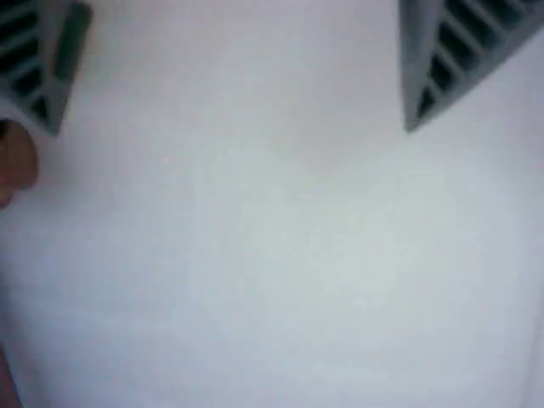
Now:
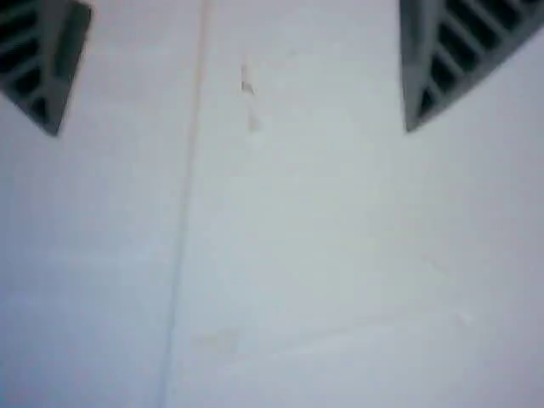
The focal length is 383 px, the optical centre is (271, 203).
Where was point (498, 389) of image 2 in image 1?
out of view
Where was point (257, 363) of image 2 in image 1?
out of view
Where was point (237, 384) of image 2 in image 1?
out of view
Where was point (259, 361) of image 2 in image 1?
out of view
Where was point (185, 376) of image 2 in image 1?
out of view
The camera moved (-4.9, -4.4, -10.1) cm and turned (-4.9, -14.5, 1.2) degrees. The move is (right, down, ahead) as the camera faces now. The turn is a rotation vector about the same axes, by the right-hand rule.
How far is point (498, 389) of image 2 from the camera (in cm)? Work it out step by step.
Same point in image 1: out of view, so can't triangulate
Depth ≈ 23.6 cm
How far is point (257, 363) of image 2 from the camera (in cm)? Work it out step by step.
Same point in image 1: out of view, so can't triangulate
Depth ≈ 25.1 cm
